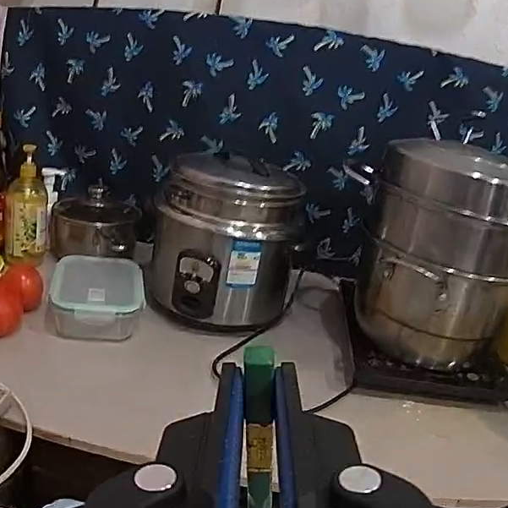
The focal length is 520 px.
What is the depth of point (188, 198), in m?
0.81
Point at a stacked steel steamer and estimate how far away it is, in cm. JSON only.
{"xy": [452, 255], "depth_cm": 68.8}
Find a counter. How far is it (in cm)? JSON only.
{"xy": [122, 378], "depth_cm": 68.4}
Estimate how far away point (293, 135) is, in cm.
102.1
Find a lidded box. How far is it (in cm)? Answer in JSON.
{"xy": [97, 297], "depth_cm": 75.6}
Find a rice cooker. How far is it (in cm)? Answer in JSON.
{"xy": [228, 243], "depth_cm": 78.9}
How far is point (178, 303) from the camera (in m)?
0.82
